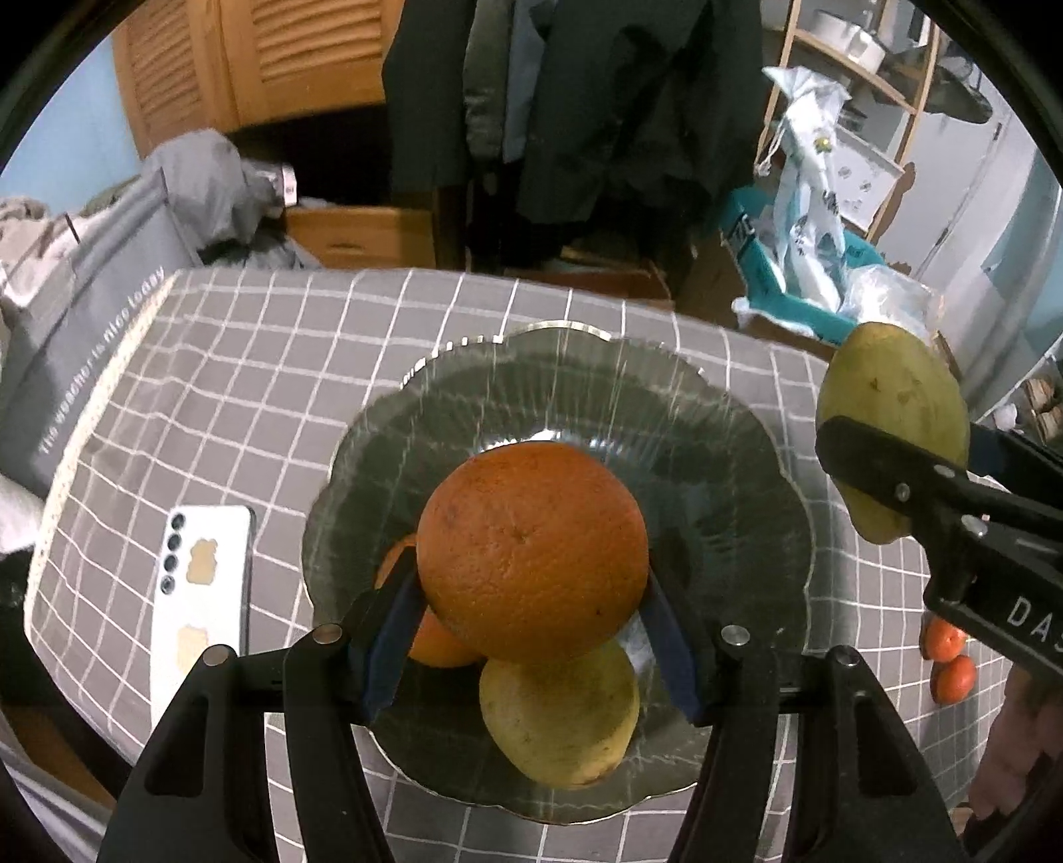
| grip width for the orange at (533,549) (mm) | 58 |
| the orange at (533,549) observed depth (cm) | 8.8 |
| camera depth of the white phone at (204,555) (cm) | 18.3 |
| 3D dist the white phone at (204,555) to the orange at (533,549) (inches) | 8.8 |
